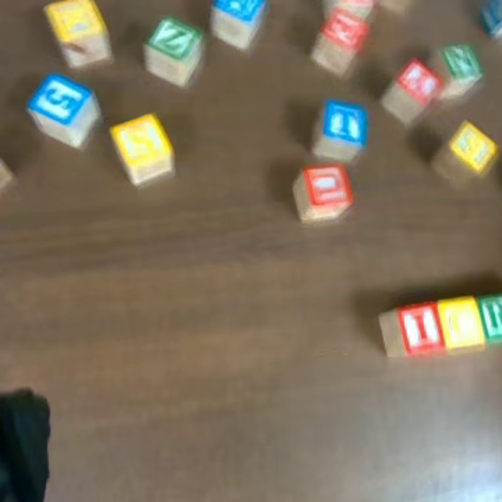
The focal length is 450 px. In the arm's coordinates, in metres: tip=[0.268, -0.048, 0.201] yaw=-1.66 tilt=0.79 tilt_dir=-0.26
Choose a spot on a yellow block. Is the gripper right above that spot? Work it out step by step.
Yellow block: at (458, 311)
Spot straight below the gripper: (213, 404)
Error right in the picture ≈ 0.162 m
Error up in the picture ≈ 0.062 m
Picture right, in the arm's axes = (cos(yaw), sin(yaw)) = (cos(-1.66), sin(-1.66)) = (-0.089, -0.996)
Picture up, in the arm's axes = (-sin(yaw), cos(yaw)) = (0.996, -0.089)
Move = error right × picture right + error up × picture up = 0.162 × (-0.089, -0.996) + 0.062 × (0.996, -0.089) = (0.047, -0.167) m
Goal = tip + move = (0.268, -0.048) + (0.047, -0.167) = (0.315, -0.215) m
Length of the move = √(0.047² + (-0.167)²) = 0.173 m
Lined up (within 0.02 m)? 0.173 ≥ 0.02, so no
